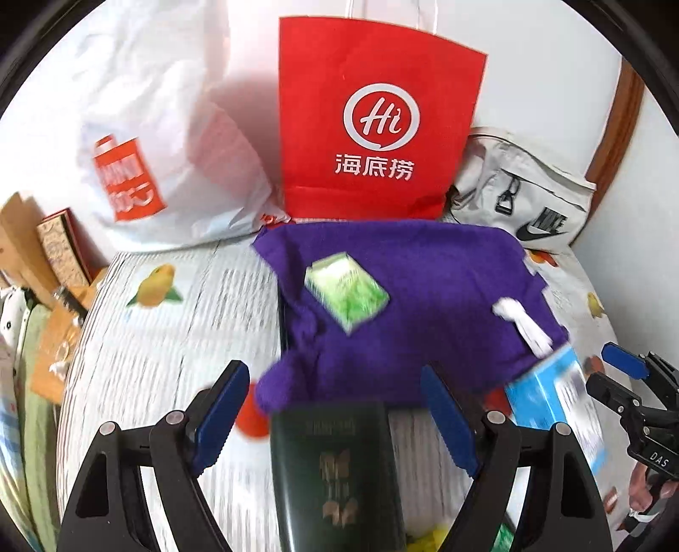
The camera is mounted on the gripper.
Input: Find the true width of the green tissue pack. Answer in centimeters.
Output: Around 7.8 centimeters
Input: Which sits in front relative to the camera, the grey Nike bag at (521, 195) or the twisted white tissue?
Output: The twisted white tissue
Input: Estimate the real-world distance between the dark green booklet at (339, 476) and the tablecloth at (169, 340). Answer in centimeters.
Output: Around 21.1 centimeters
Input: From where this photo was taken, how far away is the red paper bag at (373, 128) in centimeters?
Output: Around 24.6 centimeters
